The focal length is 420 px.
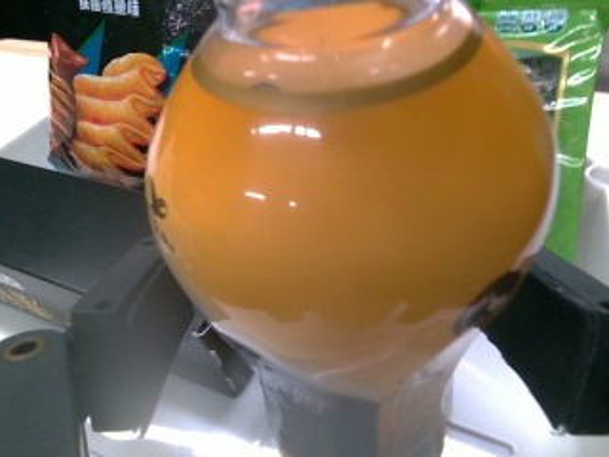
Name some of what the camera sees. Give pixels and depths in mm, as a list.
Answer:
- orange drink bottle (349, 200): 54 mm

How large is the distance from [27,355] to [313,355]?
0.043 meters

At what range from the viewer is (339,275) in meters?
0.056

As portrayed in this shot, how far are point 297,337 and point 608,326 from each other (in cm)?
5.0

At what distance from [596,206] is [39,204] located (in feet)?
0.757

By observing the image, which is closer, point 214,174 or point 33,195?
point 214,174

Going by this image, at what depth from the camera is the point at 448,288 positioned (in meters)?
0.060

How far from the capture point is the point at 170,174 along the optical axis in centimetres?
6.2

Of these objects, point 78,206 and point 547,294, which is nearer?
point 547,294

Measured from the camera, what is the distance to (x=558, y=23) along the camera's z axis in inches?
7.23

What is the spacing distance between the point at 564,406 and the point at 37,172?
205mm

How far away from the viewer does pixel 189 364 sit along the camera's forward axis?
15.0 cm

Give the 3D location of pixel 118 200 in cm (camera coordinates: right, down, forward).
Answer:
(-7.4, -1.1, 16.4)

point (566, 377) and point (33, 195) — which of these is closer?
point (566, 377)

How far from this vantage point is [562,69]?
182 millimetres

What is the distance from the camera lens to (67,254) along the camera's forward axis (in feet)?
0.482

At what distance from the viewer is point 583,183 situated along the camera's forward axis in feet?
0.587

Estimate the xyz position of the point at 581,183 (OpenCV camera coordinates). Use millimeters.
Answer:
(115, -19, 173)
